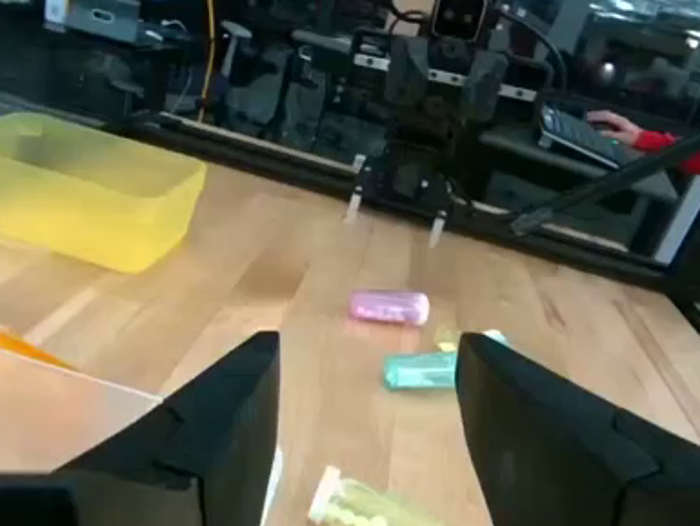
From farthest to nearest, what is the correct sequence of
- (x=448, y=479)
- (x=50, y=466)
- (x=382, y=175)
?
1. (x=382, y=175)
2. (x=448, y=479)
3. (x=50, y=466)

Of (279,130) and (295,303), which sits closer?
(295,303)

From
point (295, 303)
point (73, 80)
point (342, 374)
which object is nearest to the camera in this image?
point (342, 374)

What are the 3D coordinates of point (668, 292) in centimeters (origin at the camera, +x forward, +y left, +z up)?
(82.4, -43.2, -4.0)

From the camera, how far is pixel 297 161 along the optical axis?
87.6 cm

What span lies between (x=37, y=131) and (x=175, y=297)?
0.243 m

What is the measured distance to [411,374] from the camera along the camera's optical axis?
431mm

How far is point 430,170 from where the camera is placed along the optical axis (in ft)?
2.471

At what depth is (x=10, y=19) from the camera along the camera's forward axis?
2.094 metres

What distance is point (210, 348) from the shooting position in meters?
0.421

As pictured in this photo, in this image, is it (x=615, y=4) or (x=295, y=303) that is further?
(x=615, y=4)

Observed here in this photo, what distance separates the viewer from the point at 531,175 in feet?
4.120

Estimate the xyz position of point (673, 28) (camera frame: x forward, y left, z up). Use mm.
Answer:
(3604, -1932, 1405)

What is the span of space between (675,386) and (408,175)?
37.7 cm

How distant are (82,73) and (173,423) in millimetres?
3607

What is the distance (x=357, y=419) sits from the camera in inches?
15.55

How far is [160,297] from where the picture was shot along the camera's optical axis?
465 millimetres

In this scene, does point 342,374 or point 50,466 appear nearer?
point 50,466

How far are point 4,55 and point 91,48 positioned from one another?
1531 millimetres

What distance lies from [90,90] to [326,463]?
339.2 cm

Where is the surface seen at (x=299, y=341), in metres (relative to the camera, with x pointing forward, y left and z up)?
(0.463, 0.041, -0.062)

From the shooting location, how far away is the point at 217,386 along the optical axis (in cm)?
8.0

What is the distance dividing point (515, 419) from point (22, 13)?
2.529 metres
